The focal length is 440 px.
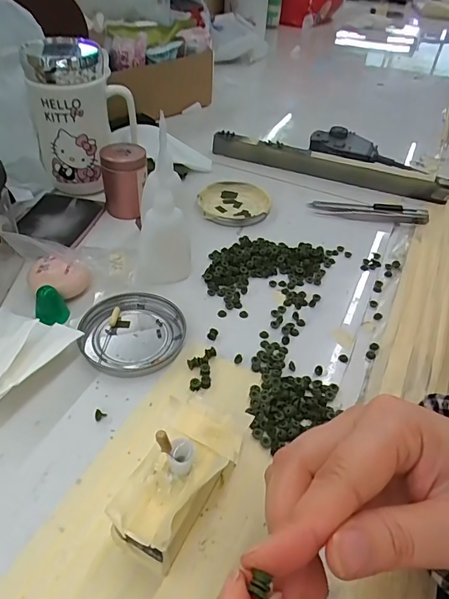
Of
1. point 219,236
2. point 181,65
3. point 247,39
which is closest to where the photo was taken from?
point 219,236

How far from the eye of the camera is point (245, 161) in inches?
22.21

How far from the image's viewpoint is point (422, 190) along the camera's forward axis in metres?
0.516

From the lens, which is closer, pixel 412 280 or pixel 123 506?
pixel 123 506

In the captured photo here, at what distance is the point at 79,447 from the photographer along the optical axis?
26.9cm

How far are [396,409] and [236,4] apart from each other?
1.047m

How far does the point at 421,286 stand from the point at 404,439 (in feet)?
0.861

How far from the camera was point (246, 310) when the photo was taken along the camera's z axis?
36.5 cm

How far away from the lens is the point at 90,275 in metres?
0.351

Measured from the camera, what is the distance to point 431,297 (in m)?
0.388

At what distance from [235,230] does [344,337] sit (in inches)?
6.62

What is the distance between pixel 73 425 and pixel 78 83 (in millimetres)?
323

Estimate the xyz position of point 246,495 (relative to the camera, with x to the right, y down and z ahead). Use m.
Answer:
(0.013, 0.114, 0.253)

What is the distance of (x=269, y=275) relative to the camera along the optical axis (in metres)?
0.399

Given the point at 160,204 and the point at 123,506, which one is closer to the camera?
the point at 123,506

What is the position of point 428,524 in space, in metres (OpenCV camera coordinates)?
(0.072, 0.079, 0.153)

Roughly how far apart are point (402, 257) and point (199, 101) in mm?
446

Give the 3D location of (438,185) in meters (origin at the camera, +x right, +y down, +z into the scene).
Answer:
(0.250, -0.133, 0.507)

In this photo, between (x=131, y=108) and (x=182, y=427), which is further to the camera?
(x=131, y=108)

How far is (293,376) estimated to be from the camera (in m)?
0.317

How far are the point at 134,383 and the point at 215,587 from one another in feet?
0.442

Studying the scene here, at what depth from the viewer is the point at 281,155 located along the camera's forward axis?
549mm

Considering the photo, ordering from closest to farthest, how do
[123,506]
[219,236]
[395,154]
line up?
[123,506], [219,236], [395,154]
